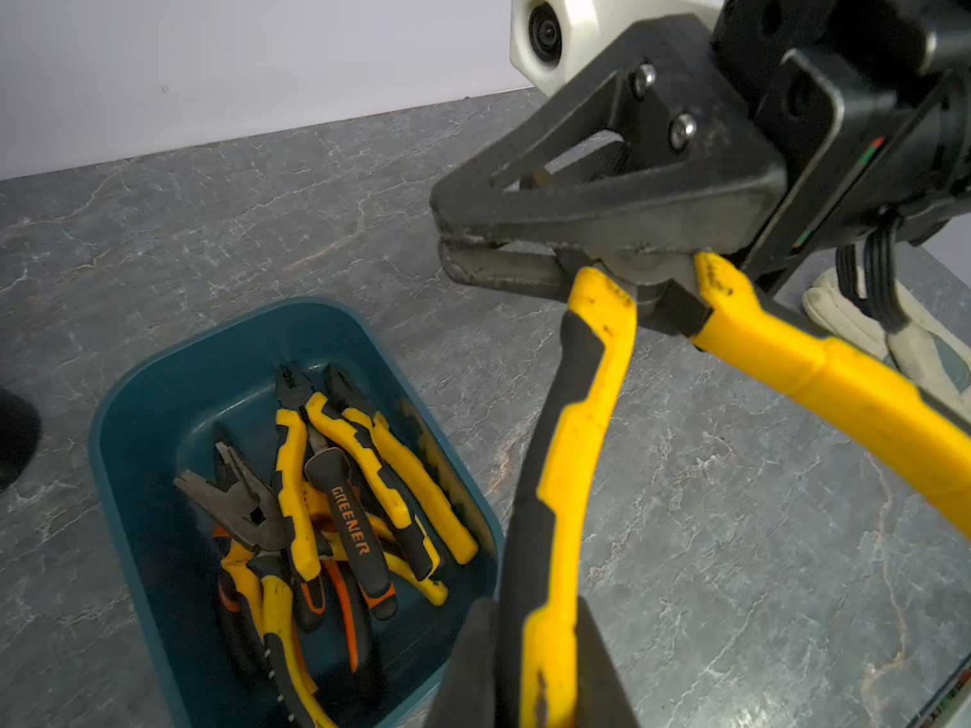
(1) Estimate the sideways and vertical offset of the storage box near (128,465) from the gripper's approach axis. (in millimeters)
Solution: left 227 millimeters, down 68 millimeters
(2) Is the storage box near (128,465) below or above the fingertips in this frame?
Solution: above
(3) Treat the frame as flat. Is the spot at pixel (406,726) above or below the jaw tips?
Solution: below
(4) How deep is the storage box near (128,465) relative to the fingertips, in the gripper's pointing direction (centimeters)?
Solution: approx. 14.0 centimeters
